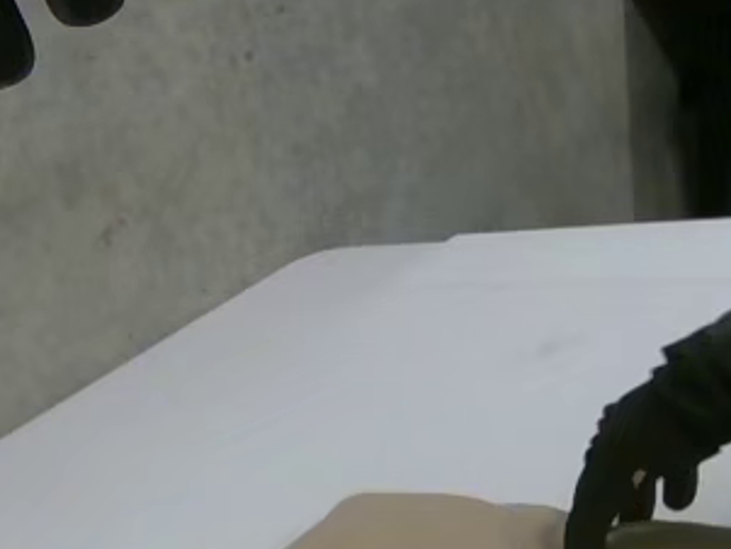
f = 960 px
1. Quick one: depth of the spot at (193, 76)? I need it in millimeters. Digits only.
889
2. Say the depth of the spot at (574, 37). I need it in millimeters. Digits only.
1514
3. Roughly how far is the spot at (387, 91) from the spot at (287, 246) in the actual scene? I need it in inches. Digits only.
10.1
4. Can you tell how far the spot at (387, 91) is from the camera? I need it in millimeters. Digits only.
1128
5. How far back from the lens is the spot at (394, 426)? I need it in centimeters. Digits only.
55.6
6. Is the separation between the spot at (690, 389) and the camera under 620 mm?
yep
